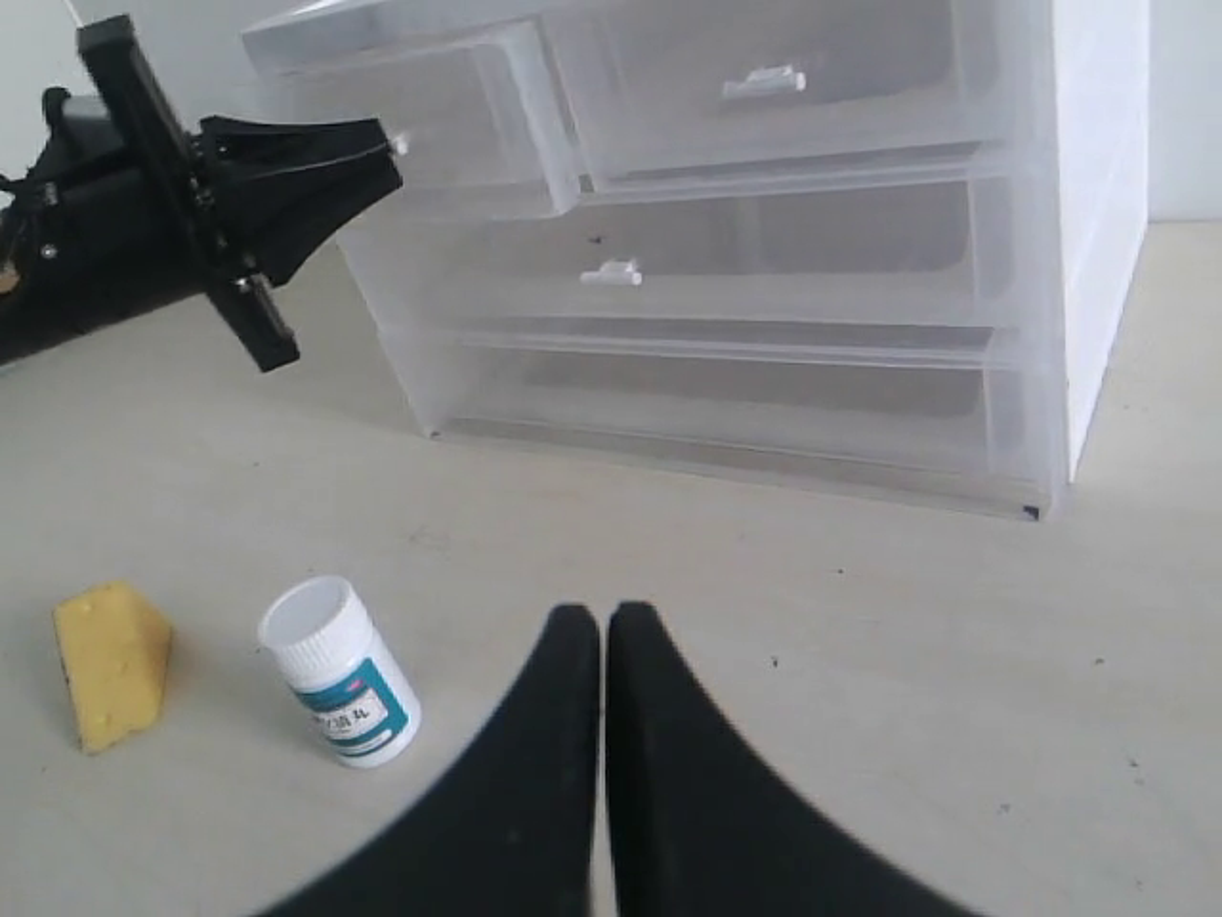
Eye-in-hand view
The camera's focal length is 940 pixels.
length of the white bottle at (340, 673)	3 inches
depth reading for the yellow sponge at (113, 661)	17 inches
the white bottle at (340, 673) distance from the yellow sponge at (113, 661)	6 inches
